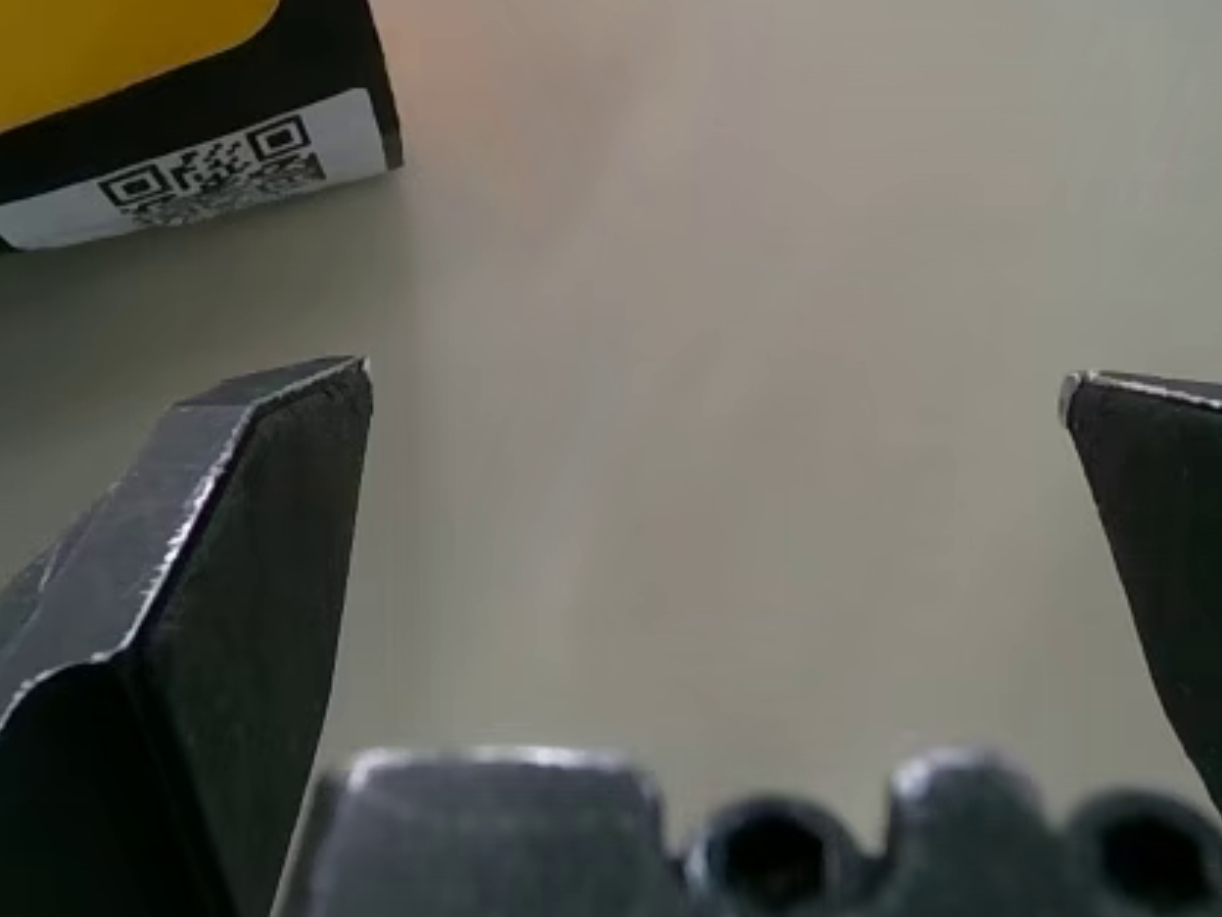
camera depth of the QR label located at x=324, y=142 (m) = 0.17
the QR label located at x=324, y=142 max extent (m) = 0.05
